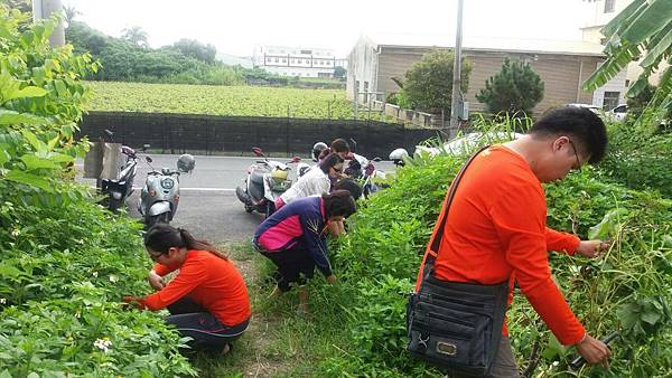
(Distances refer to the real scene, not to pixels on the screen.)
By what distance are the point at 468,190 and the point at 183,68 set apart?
56609 millimetres

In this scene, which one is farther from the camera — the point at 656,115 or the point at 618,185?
the point at 656,115

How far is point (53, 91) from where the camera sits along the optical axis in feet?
10.9

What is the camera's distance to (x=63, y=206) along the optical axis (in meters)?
3.67

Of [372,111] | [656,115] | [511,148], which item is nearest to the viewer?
[511,148]

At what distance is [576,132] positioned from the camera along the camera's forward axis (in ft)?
7.31

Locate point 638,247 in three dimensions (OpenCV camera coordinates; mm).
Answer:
(1679, 326, 3189)

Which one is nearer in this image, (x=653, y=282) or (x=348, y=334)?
(x=653, y=282)

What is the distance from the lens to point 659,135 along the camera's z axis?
6.89 meters

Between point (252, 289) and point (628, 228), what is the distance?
12.1 ft

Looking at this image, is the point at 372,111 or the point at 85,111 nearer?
the point at 85,111

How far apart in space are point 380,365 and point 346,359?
31 cm

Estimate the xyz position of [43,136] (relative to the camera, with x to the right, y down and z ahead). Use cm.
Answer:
(-169, -30, 333)

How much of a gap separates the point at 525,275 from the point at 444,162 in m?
3.76

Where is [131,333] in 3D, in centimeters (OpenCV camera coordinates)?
(-82, 59, 232)

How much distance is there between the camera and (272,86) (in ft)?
197

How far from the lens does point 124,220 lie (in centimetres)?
446

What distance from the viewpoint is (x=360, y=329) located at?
3.71 m

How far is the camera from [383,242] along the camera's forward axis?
4.32m

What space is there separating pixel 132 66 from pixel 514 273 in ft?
174

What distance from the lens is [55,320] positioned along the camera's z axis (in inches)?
86.2

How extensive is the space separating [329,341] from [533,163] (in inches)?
105

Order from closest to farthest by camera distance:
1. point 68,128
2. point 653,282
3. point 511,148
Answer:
point 511,148, point 653,282, point 68,128
